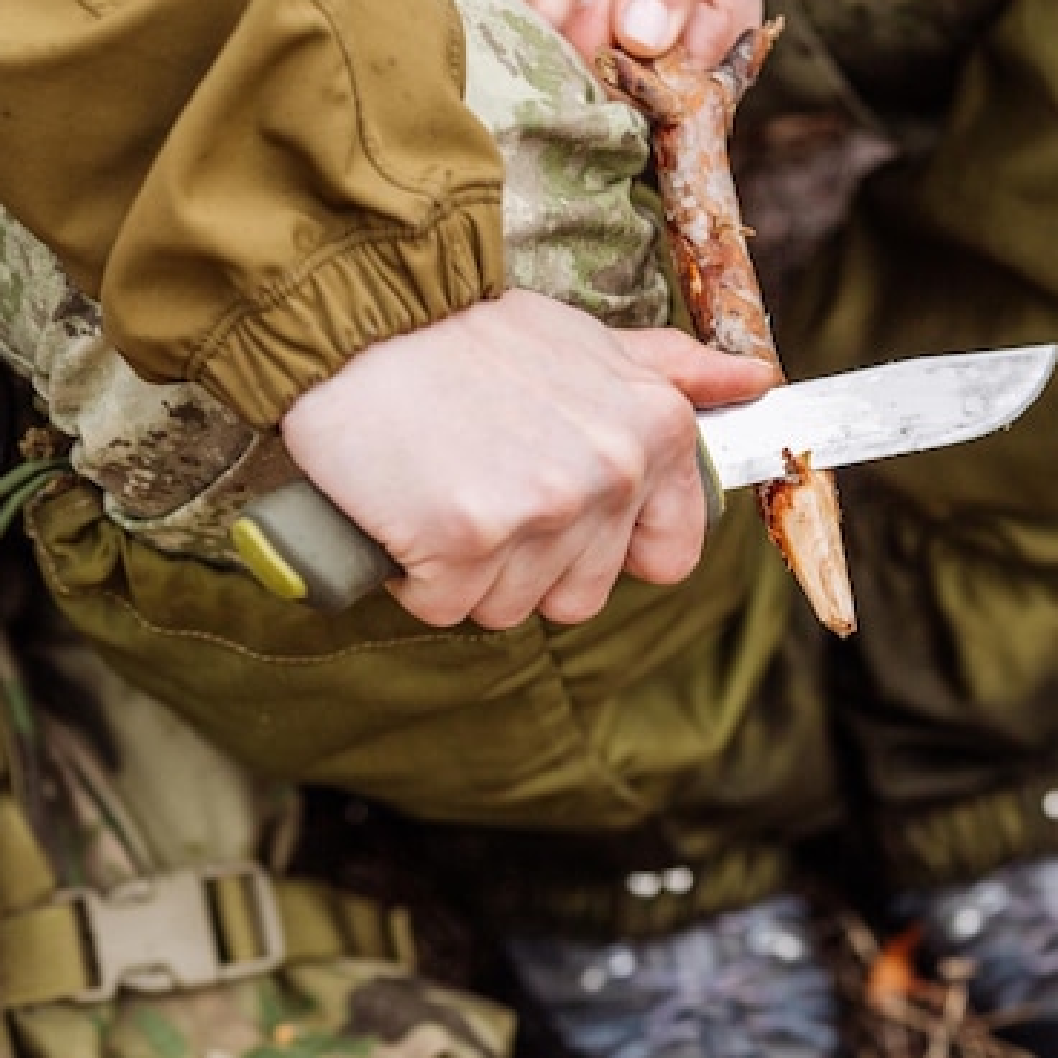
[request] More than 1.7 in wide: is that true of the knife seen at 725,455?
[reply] No
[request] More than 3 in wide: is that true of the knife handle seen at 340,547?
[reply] No
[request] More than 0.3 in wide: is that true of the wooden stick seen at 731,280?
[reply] Yes
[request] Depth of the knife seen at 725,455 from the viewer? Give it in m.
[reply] 0.743 m
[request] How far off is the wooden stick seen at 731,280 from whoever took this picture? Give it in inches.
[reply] 30.9 in
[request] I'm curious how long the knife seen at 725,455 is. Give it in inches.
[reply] 8.5 in
